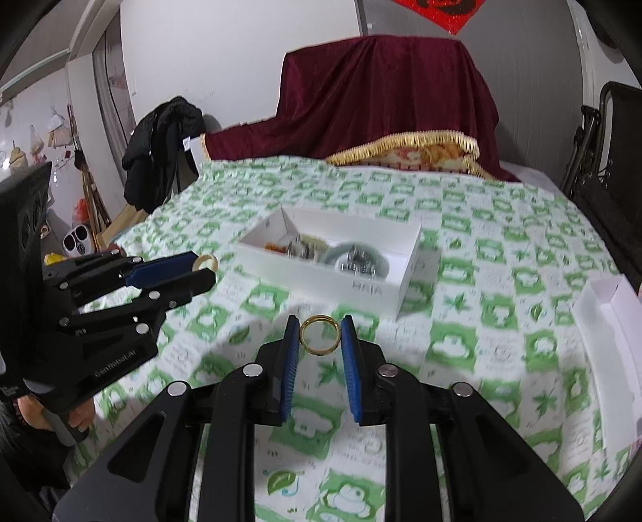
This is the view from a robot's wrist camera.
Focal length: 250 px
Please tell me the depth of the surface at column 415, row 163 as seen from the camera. around 47.6 cm
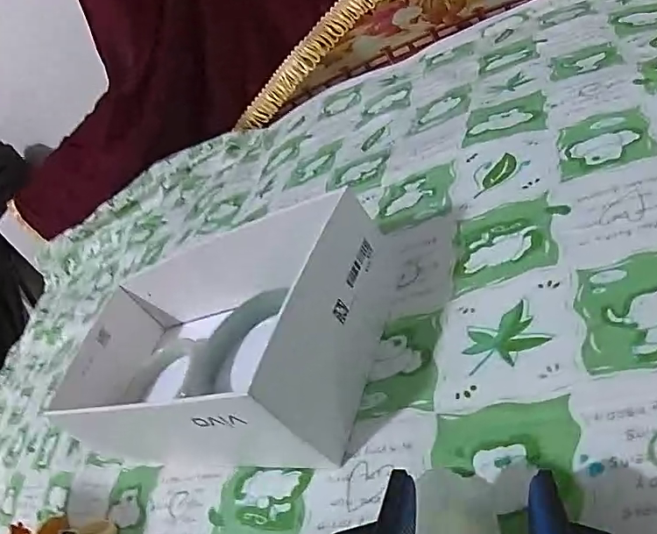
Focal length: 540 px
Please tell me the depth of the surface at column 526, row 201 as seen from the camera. around 20.3 cm
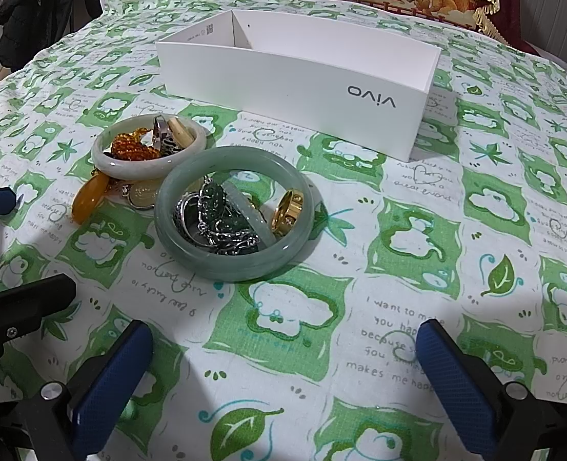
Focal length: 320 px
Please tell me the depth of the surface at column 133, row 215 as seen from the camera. around 14.6 cm
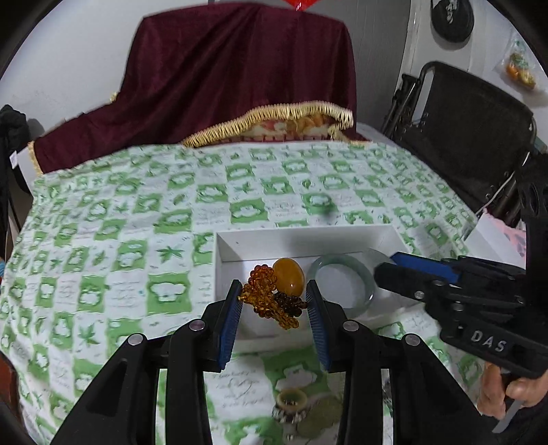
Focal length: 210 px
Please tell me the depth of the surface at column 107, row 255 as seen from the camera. around 18.5 cm
